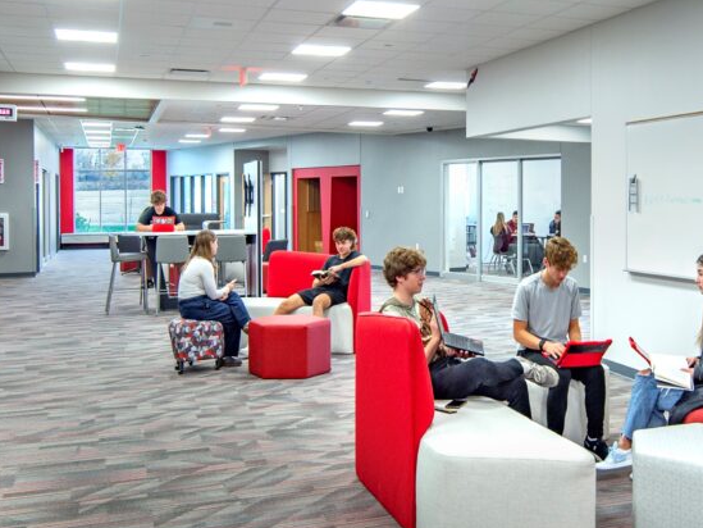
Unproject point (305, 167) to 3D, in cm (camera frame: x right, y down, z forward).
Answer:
(-101, -236, 2176)

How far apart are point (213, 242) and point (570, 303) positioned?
4682mm

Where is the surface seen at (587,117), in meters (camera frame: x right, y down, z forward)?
(2.28, -1.41, 8.34)

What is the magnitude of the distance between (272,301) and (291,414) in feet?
9.39

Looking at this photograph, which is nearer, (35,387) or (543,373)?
(543,373)

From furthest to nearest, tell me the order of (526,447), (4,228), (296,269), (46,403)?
(4,228) → (296,269) → (46,403) → (526,447)

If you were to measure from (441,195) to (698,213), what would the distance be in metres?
11.7

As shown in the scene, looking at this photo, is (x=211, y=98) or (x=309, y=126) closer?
(x=211, y=98)

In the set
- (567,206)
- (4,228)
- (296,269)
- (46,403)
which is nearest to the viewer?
(46,403)

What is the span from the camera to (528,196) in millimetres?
15191

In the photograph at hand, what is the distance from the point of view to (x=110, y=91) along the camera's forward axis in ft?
43.5

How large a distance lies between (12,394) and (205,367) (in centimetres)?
165

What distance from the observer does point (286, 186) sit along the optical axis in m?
23.5

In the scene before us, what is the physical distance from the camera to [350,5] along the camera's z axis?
25.1 ft

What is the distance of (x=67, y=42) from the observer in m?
10.1

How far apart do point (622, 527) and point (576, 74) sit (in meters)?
5.35

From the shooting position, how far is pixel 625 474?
4.98 m

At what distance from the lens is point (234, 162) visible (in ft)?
85.3

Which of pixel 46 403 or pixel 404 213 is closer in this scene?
pixel 46 403

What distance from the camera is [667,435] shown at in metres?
3.89

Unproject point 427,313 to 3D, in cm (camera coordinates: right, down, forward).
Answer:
(42, 25, 480)

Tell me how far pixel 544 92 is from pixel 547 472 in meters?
6.23

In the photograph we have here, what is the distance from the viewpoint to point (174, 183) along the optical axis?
105 feet
